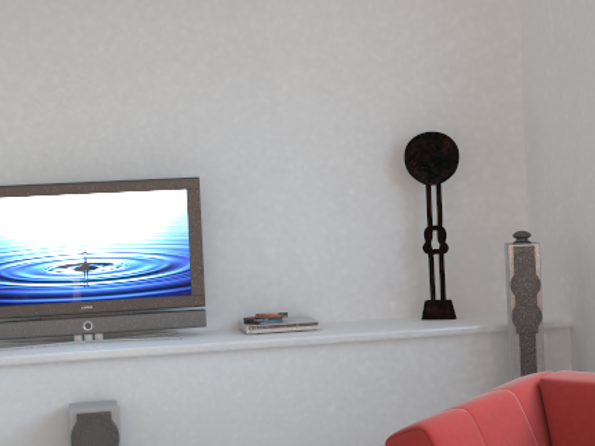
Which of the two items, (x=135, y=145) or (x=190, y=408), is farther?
(x=135, y=145)

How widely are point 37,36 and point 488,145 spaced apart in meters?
2.82

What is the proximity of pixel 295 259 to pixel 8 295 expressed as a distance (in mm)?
1714

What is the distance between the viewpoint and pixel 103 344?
6830 millimetres

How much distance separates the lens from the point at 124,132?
7.22 m

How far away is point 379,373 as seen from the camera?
691 cm

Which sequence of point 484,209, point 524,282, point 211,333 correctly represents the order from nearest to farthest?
point 524,282, point 211,333, point 484,209

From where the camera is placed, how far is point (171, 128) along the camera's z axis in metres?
7.27

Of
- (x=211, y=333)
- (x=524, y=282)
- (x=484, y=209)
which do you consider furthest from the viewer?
(x=484, y=209)

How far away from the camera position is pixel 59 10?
7139mm

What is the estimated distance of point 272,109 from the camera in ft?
24.2

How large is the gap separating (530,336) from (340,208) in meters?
1.45

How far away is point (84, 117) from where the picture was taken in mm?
7177

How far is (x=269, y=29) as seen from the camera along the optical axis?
737cm

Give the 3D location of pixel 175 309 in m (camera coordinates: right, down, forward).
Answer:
(-0.73, 0.51, 7.29)

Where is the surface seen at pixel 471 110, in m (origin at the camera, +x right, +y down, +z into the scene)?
(1.08, -0.70, 7.60)

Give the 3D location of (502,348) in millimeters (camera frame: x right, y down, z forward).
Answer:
(1176, 725, 7038)

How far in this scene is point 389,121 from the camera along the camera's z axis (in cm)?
751

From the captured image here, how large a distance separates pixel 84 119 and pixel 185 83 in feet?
2.07

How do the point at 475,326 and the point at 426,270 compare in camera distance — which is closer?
the point at 475,326

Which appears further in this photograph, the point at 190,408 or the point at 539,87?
the point at 539,87

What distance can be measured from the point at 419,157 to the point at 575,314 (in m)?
1.30

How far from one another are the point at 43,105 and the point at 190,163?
3.04 ft
